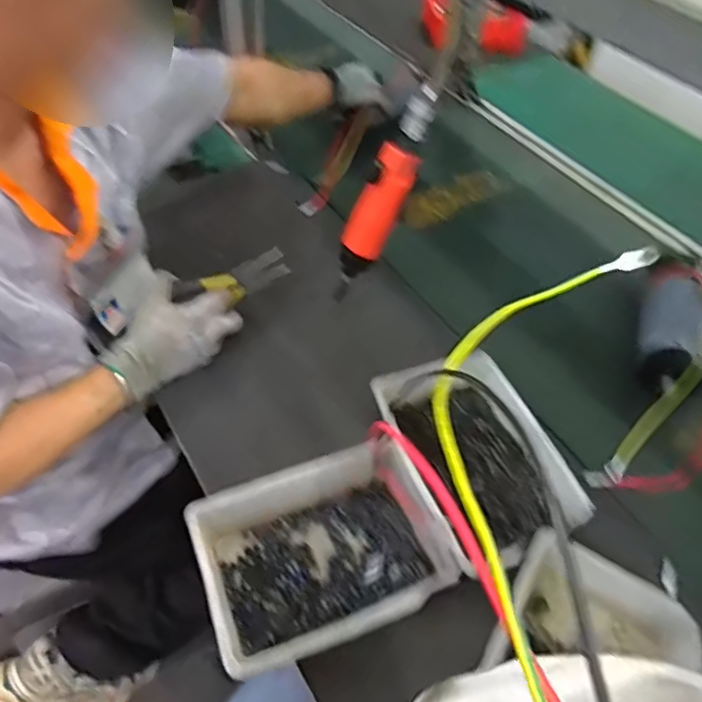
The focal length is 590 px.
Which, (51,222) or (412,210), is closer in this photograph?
(51,222)

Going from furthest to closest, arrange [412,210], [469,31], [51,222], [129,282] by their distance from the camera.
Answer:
[469,31]
[412,210]
[129,282]
[51,222]

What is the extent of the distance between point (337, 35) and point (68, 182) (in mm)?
921

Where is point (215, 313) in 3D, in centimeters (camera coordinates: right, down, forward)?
(-15.0, -4.2, 65.2)

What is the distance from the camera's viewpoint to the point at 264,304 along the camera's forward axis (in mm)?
717

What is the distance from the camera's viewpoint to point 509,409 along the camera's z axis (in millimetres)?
618

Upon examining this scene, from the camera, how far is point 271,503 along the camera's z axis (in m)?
0.543

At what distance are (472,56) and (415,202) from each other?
42.7 cm

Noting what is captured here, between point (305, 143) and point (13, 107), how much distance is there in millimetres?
742

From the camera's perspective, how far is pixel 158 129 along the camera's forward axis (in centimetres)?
74.7

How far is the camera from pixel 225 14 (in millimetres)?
845

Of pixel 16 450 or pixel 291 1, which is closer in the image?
pixel 16 450

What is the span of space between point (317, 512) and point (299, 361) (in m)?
0.204

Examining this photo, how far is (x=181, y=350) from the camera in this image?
2.093 ft

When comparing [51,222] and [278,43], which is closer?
[51,222]

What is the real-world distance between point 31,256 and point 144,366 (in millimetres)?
162

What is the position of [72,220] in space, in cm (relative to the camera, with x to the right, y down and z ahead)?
(-27.0, -12.6, 56.8)

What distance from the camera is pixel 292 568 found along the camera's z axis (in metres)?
0.533

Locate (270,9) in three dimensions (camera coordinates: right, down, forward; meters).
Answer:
(-0.162, -0.686, 1.180)

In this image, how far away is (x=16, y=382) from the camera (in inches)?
21.35

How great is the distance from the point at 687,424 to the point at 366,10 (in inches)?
64.03

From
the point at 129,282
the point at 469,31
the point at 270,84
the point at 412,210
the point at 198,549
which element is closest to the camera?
the point at 198,549

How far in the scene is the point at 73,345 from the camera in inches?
23.29
